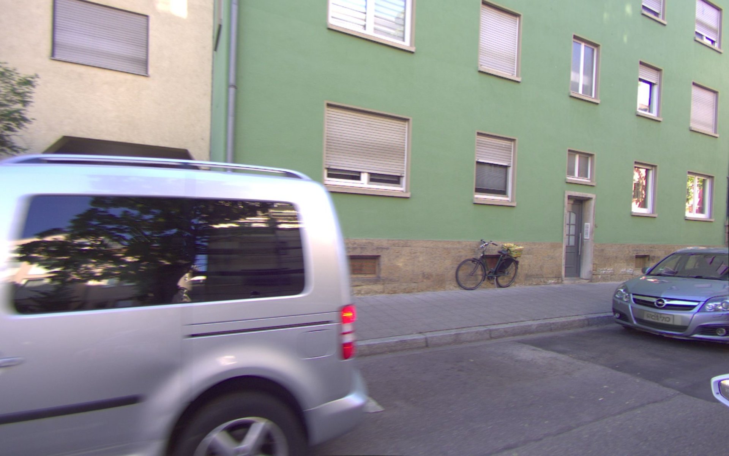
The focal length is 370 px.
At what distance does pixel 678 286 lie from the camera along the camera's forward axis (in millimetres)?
5551

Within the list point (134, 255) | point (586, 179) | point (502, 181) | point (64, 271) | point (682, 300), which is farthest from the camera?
point (586, 179)

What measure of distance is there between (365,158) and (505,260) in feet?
14.1

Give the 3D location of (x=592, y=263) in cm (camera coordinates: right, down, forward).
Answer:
(659, 93, 1094)

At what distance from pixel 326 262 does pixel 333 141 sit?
18.2ft

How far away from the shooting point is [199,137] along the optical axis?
890 centimetres

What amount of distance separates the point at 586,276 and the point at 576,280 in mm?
492

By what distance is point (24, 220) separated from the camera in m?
1.75

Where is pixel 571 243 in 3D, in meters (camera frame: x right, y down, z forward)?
(5.98, 0.36, 10.92)

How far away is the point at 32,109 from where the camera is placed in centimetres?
746

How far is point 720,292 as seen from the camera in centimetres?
528

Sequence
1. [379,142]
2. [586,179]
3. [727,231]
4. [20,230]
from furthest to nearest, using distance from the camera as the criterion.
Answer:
[727,231], [586,179], [379,142], [20,230]

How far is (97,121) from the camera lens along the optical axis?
7.95 metres

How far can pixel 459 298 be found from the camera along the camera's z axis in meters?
7.59

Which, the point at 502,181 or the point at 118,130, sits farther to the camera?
the point at 502,181

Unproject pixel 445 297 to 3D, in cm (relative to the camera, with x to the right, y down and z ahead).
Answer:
(158, 131, 759)

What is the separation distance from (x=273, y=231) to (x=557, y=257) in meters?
9.92

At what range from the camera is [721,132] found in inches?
557

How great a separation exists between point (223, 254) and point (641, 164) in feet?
46.4

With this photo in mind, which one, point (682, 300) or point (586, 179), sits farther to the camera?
point (586, 179)

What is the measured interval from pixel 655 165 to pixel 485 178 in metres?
7.32

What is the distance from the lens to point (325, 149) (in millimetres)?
7257

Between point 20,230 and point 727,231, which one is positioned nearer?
point 20,230
